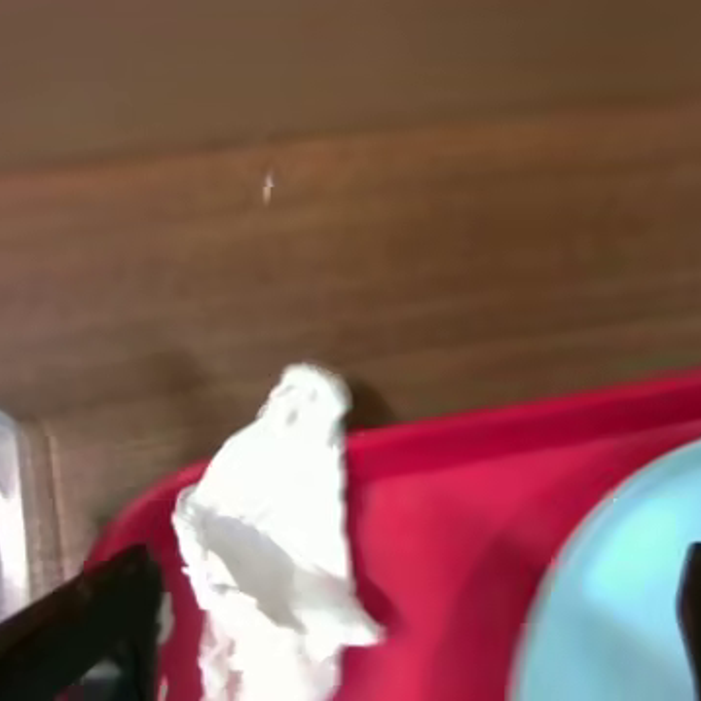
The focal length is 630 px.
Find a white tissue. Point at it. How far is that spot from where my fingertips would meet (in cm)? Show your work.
Where the fingertips would meet: at (421, 575), depth ≈ 9.5 cm
White tissue: at (259, 515), depth ≈ 18.2 cm
Forward = object depth − fingertip depth = 18.2 − 9.5 = 8.7 cm
Right of the fingertips ≈ -4.7 cm
Down from the fingertips ≈ 1.3 cm
Distance = √(forward² + right² + down²) = √(8.7² + (-4.7)² + 1.3²) = 10.0 cm
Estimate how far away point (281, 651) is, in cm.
17.3
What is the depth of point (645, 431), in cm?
21.9
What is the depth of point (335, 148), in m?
0.257
